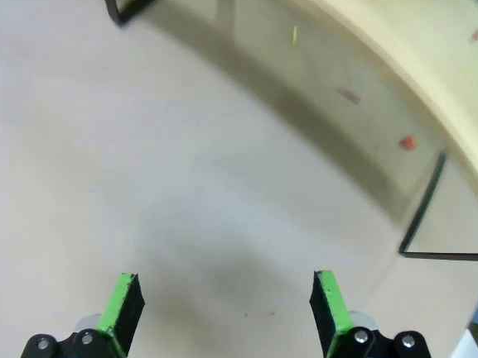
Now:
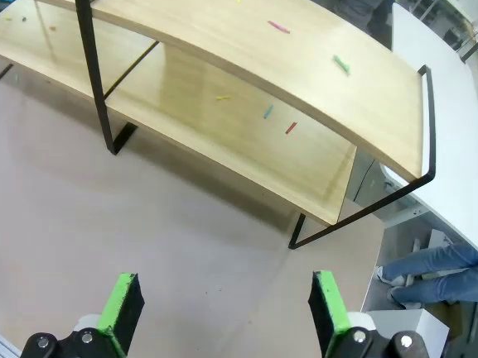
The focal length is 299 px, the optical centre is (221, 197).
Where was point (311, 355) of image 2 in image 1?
out of view
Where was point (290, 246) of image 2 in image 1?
[401, 251]
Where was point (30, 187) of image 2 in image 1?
out of view
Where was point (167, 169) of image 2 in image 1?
[213, 62]
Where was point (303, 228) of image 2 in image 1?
[423, 221]
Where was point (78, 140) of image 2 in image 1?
[66, 3]
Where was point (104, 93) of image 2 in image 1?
out of view
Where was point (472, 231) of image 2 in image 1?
out of view
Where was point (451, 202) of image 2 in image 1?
out of view
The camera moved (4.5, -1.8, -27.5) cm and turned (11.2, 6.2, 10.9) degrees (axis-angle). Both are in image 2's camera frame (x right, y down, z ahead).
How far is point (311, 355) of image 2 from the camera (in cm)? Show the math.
Same point in image 1: out of view, so can't triangulate
Depth ≈ 50.5 cm
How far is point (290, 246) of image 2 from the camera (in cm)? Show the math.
Same point in image 1: (401, 251)
Lens distortion: too large to triangulate
Depth ≈ 56.4 cm
